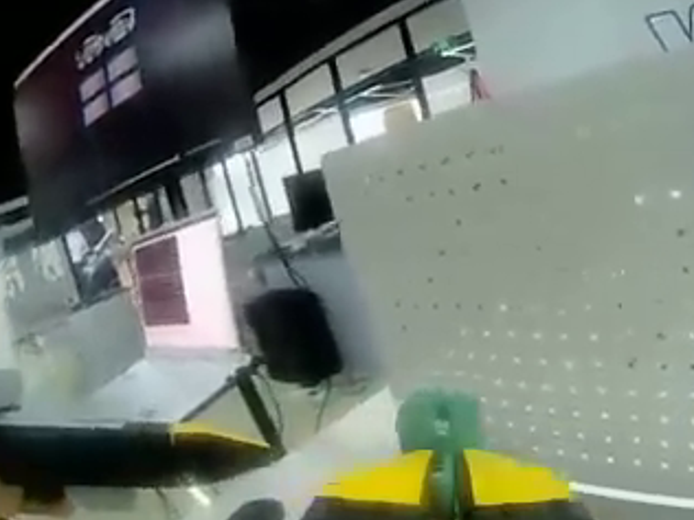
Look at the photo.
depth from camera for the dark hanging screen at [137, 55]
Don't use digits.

sixty-three centimetres

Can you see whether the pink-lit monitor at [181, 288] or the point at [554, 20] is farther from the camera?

the point at [554, 20]

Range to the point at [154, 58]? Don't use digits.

sixty-two centimetres

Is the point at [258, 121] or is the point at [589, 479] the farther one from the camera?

the point at [258, 121]

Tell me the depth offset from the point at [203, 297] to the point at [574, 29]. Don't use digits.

one hundred forty-six centimetres

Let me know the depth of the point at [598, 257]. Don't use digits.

twenty-nine centimetres

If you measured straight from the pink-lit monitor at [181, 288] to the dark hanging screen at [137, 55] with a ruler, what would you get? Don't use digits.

forty-one centimetres

